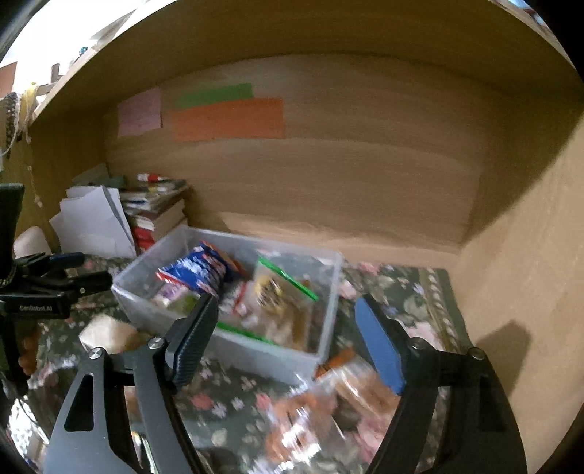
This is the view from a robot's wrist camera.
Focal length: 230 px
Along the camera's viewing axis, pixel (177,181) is 15 inches out.
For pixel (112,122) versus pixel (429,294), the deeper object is pixel (112,122).
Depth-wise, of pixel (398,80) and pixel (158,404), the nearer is pixel (158,404).
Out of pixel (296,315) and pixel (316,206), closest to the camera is pixel (296,315).
